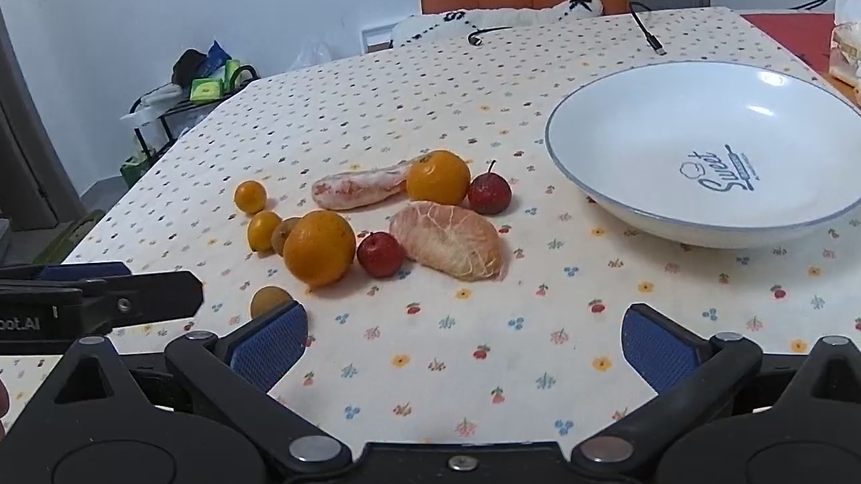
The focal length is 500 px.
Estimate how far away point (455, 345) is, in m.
0.22
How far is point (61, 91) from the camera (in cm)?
206.1
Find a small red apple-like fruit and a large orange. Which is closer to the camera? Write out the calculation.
Small red apple-like fruit: at (490, 194), depth ≈ 29.3 cm
Large orange: at (320, 245), depth ≈ 25.4 cm
Compare the depths: 25.4 < 29.3
Closer to the camera: large orange
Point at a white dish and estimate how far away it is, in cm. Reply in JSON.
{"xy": [694, 152], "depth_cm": 30.2}
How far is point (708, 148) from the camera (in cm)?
30.3
